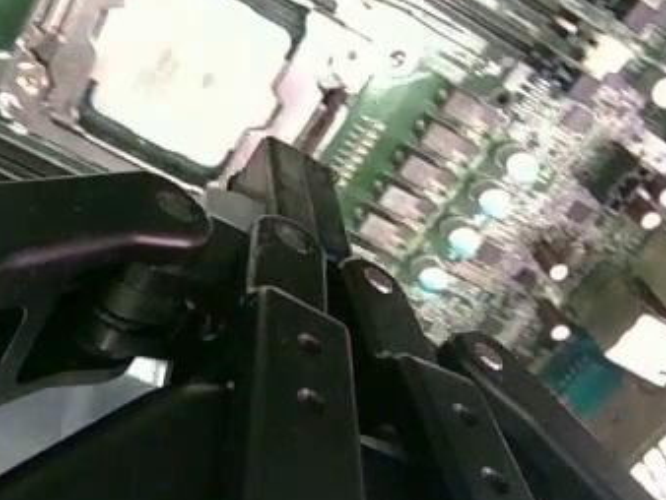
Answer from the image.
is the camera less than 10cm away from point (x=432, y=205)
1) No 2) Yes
1) No
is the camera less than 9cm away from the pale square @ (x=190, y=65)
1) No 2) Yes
1) No
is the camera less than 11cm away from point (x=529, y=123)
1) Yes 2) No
2) No
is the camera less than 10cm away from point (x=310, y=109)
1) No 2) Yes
1) No
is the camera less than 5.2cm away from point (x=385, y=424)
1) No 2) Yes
1) No
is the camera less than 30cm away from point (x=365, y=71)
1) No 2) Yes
2) Yes
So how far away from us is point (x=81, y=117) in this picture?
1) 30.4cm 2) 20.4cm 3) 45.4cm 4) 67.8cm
2) 20.4cm
